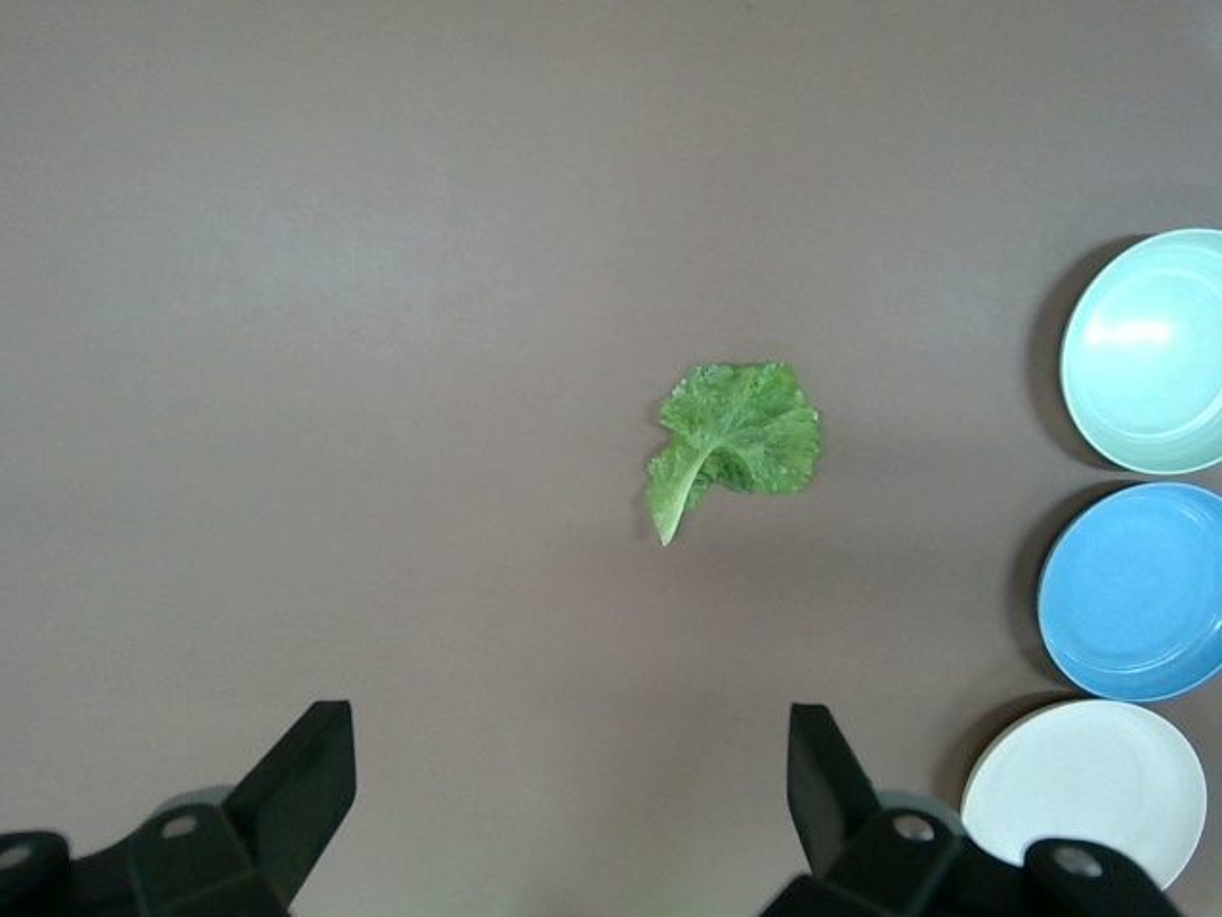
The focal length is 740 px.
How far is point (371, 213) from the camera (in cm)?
57.9
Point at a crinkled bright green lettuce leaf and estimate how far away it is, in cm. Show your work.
Pixel: (739, 419)
Endpoints: (649, 468), (808, 403)
Size in the image = sqrt((808 - 649)**2 + (468 - 403)**2) = 172 px
Physical size ~ 14.1 cm
Depth = focal length * physical size / size in the image = 740 * 14.1 / 172 = 60.7 cm
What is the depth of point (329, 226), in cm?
57.9
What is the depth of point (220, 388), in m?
0.595
